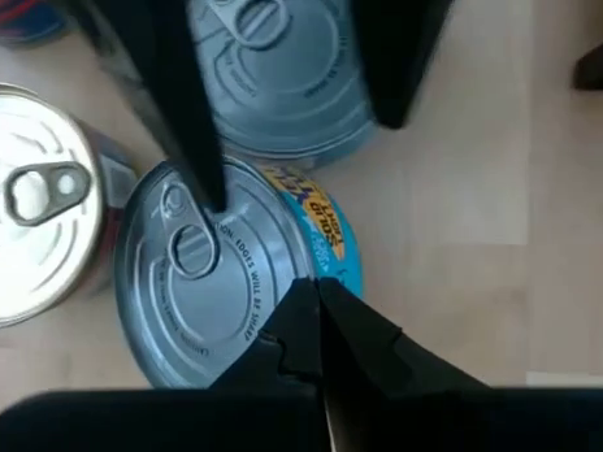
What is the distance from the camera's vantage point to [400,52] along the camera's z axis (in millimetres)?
118

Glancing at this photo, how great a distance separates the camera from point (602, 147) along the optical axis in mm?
171

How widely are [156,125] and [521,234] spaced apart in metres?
0.14

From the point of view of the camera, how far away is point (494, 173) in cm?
17.3

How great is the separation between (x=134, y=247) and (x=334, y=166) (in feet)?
0.28

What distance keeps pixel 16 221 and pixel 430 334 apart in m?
0.16

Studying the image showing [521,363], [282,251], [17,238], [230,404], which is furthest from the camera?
[521,363]

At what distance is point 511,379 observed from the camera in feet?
0.55

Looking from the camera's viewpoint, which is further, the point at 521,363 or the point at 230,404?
the point at 521,363

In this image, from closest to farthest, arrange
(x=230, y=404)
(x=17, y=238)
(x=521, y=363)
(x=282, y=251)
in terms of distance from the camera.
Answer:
1. (x=230, y=404)
2. (x=282, y=251)
3. (x=17, y=238)
4. (x=521, y=363)

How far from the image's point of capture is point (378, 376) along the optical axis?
6.2 centimetres

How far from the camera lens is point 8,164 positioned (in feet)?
0.47

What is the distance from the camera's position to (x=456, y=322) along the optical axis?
17.1cm

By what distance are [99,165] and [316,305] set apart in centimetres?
9.8

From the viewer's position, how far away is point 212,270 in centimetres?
12.7

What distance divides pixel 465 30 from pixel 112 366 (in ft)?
0.67

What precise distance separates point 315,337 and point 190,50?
57 mm

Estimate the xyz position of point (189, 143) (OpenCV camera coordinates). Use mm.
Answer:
(-24, -17, 88)

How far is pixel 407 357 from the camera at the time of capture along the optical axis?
0.222ft

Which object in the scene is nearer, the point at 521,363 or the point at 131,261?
the point at 131,261

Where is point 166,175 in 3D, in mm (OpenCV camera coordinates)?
(-42, -15, 129)

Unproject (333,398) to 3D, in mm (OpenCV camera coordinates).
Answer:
(6, 35, 88)

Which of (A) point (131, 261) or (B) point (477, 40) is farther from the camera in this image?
(B) point (477, 40)
